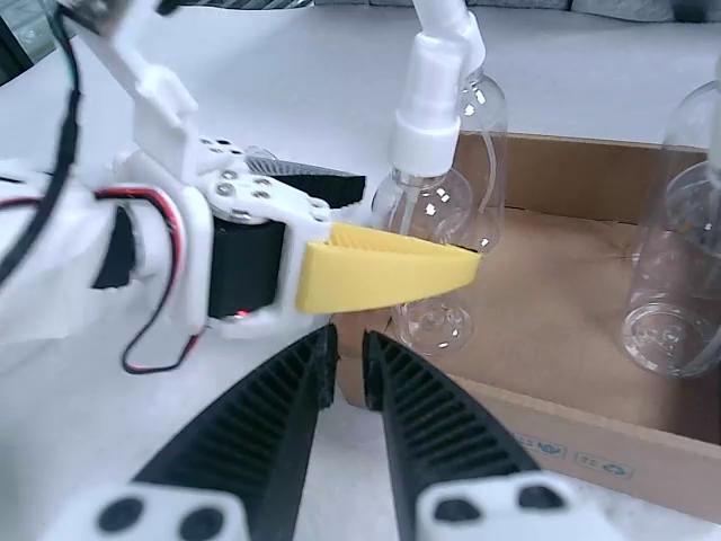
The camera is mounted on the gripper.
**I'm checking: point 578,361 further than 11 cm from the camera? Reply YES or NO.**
YES

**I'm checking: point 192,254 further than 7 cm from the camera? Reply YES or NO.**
YES

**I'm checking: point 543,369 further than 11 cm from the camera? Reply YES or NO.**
YES

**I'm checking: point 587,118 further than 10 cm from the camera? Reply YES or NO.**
YES

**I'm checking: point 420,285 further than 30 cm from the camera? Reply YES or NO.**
NO

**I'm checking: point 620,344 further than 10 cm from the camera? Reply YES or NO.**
YES

